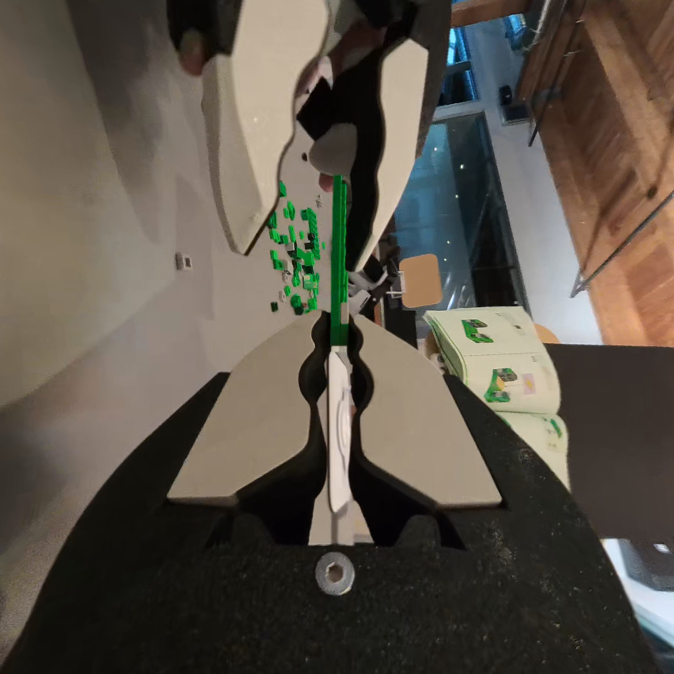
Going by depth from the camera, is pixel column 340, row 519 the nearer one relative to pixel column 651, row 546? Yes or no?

yes

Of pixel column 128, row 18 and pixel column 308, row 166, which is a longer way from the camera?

Pixel column 308, row 166 is the more distant one.

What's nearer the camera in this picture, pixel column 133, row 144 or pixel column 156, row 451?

Pixel column 156, row 451 is nearer.

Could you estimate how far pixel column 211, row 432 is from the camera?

Maybe 76 millimeters.

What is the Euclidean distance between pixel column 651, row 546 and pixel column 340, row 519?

Somewhere around 3760 millimeters.

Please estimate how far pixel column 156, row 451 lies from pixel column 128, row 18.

It's about 185 millimeters.

